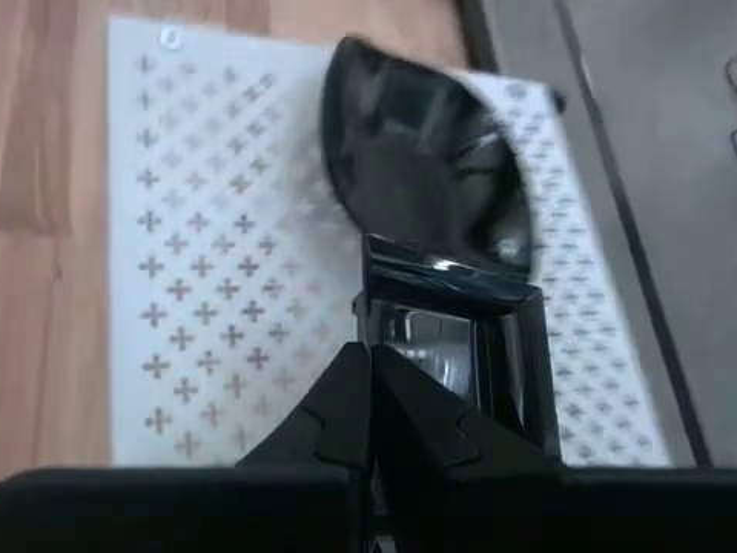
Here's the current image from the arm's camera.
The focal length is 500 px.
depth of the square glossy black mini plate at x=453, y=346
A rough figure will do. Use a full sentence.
The camera is separated from the square glossy black mini plate at x=453, y=346 by 13 centimeters.
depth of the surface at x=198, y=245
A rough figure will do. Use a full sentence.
The camera is separated from the surface at x=198, y=245 by 16 centimeters.
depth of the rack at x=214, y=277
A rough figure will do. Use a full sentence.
The camera is separated from the rack at x=214, y=277 by 16 centimeters.
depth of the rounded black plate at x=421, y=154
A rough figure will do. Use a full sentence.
The camera is separated from the rounded black plate at x=421, y=154 by 19 centimeters.
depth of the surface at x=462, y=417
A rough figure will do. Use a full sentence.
The camera is separated from the surface at x=462, y=417 by 7 centimeters.
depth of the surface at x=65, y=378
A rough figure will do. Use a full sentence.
The camera is separated from the surface at x=65, y=378 by 25 centimeters.
